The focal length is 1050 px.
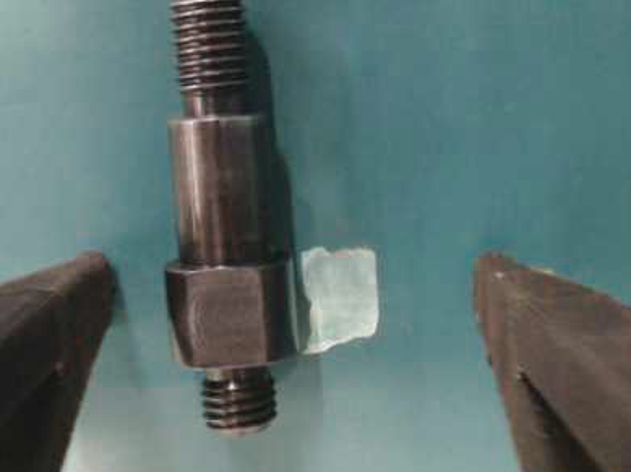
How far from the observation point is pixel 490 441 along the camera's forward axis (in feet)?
0.593

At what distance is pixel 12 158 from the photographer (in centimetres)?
16.6

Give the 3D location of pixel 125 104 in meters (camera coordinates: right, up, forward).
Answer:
(-0.030, 0.021, 0.166)

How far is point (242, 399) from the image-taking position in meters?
0.164

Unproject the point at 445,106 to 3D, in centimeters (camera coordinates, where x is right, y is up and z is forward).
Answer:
(2.1, 2.1, 16.9)

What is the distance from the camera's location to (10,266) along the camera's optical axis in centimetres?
17.0

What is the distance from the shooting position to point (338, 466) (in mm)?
180

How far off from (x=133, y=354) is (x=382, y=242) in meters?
0.045

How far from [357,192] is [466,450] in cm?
4.9

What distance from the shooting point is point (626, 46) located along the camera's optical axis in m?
0.168

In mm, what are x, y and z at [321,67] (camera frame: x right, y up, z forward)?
(1, 27, 166)

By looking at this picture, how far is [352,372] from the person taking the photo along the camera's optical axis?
0.177 metres

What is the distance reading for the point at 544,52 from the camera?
0.168 metres

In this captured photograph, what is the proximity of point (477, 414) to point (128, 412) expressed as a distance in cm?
5.9

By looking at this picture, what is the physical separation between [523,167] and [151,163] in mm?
60

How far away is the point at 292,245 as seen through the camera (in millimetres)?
172

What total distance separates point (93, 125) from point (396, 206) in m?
0.050
